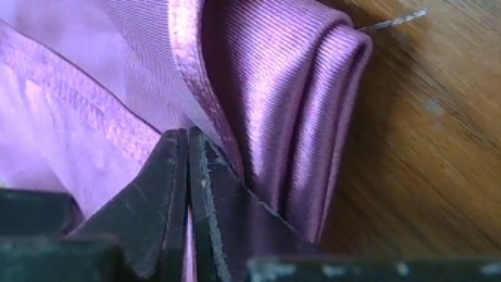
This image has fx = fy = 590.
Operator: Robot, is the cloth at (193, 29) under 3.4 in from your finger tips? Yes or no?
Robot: Yes.
